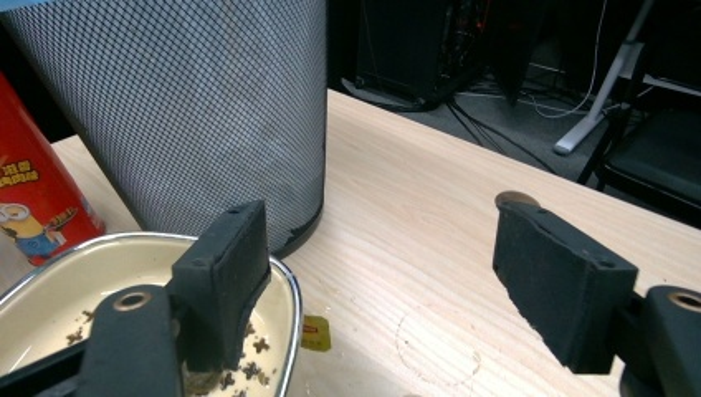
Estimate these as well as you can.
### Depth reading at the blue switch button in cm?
not found

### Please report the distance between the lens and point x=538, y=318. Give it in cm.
8.2 cm

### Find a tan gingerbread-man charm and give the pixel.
not found

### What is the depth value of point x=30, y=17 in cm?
18.5 cm

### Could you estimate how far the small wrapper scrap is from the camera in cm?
20.6 cm

